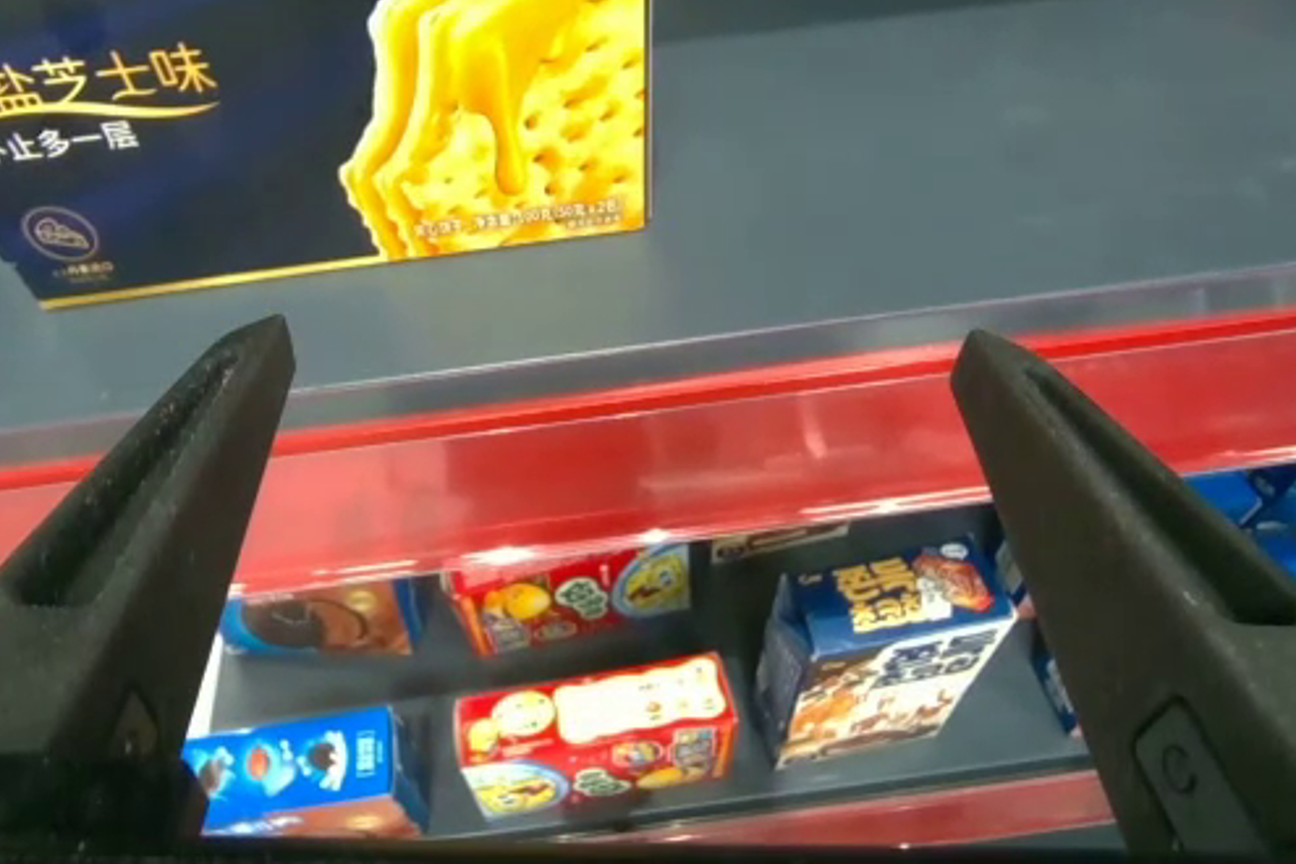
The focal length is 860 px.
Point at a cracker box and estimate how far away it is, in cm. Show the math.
Position in the image: (574, 742)
Edges: (462, 760), (733, 712)
Span in the image = √((733 − 462)² + (760 − 712)²) = 275 px
Physical span ≈ 14.3 cm
Depth = focal length × physical span ÷ span in the image = 860 × 14.3 ÷ 275 = 44.7 cm
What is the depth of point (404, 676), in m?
0.541
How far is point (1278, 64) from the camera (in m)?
0.254
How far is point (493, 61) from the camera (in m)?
0.181
